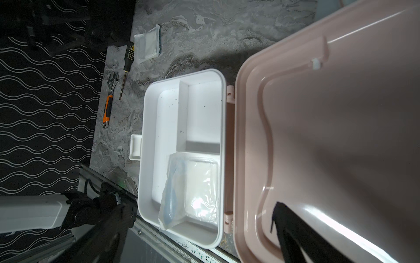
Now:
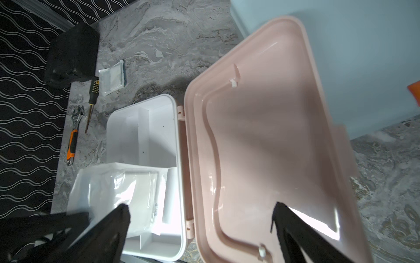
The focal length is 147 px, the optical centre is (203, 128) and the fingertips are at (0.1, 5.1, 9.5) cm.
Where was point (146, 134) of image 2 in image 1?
[185, 112]
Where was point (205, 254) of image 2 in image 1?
[242, 252]
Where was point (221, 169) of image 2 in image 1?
[274, 167]
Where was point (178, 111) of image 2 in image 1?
[228, 92]
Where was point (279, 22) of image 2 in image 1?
out of view
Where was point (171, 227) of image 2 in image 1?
[208, 214]
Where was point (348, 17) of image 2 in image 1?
out of view
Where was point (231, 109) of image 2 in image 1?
[303, 98]
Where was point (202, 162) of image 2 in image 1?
[249, 154]
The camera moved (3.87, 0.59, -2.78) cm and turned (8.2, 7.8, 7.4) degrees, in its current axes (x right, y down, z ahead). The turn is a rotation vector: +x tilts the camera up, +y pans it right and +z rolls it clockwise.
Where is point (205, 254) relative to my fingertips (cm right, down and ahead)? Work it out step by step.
Match in image 1: (242, 252)
Lens distortion: small
Without the rotation = (242, 252) rotated by (-8.2, -7.8, -7.4) degrees = (244, 282)
Parallax in x = 244 - 205 = 39 px
Pixels from centre = 244 - 203 = 41 px
Depth = (focal length * move right - pixels from centre * move ahead) / parallax = (147 * 3.87 - 41 * (-2.78)) / 39 = (568.89 - (-113.98)) / 39 = 682.87 / 39 = 17.5 cm
Right of the camera ~ 0.2 cm
Down from the camera ~ 13.9 cm
From the fingertips = (right, down, depth) - fingertips = (0.2, 13.9, 17.5) - (0.1, 5.1, 9.5) = (0.1, 8.8, 8.0) cm
Between the fingers? no
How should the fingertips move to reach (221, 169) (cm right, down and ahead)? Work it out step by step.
Match in image 1: (274, 167)
Lens distortion: small
Without the rotation = (274, 167) rotated by (-8.2, -7.8, -7.4) degrees = (259, 179)
Parallax in x = 259 - 221 = 38 px
Pixels from centre = 259 - 203 = 56 px
Depth = (focal length * move right - pixels from centre * move ahead) / parallax = (147 * 3.87 - 56 * (-2.78)) / 38 = (568.89 - (-155.68)) / 38 = 724.57 / 38 = 19.1 cm
Right of the camera ~ 2.3 cm
Down from the camera ~ 4.9 cm
From the fingertips = (right, down, depth) - fingertips = (2.3, 4.9, 19.1) - (0.1, 5.1, 9.5) = (2.2, -0.2, 9.6) cm
Between the fingers? no
